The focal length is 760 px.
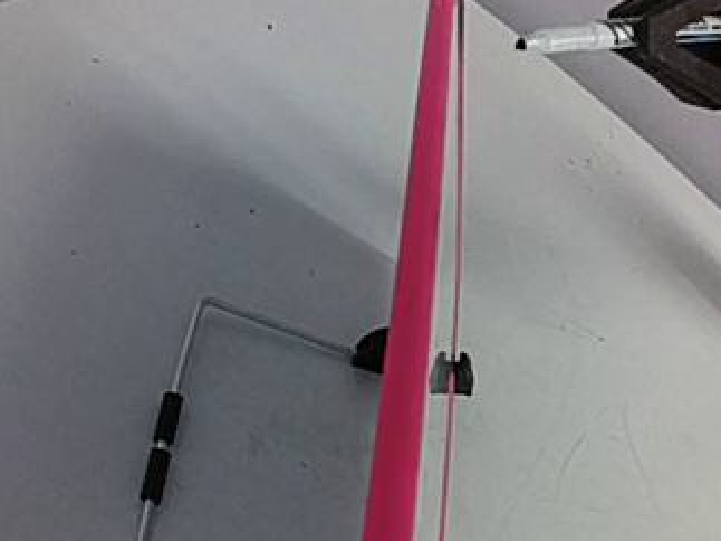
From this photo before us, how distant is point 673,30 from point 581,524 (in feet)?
1.043

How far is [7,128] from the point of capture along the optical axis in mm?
457

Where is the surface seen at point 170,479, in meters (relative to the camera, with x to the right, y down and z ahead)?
(-0.095, 0.103, 0.361)

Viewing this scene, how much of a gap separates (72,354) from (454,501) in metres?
0.228

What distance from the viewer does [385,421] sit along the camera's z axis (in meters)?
0.102

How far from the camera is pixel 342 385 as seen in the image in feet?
1.442

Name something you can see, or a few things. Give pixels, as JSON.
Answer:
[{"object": "wire stand", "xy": [157, 475]}]

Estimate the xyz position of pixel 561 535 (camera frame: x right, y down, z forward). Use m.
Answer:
(0.123, 0.160, 0.433)

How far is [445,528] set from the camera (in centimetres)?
40.6

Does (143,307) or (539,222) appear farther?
(539,222)

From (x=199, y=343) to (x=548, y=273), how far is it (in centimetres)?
29.1

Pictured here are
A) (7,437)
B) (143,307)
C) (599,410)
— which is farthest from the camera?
(599,410)

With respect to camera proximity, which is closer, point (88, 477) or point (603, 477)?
point (88, 477)

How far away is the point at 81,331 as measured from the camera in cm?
39.1

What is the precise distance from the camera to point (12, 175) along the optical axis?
0.436 meters

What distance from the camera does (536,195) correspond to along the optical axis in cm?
64.5

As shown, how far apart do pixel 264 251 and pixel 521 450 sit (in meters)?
0.206

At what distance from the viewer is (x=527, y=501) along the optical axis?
0.440 metres
